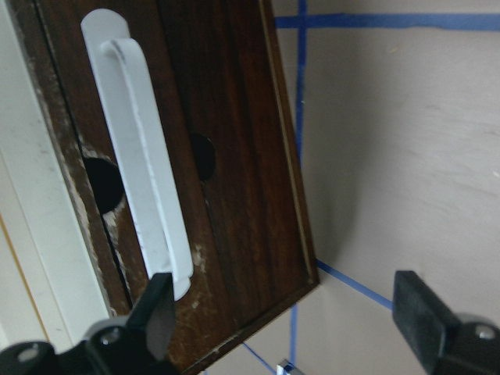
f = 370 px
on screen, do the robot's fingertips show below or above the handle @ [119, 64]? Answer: below
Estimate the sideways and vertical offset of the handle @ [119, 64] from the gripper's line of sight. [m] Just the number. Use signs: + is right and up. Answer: (-0.101, 0.099)
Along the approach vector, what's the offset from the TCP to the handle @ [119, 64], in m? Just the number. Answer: 0.092
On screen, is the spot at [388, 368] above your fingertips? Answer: no
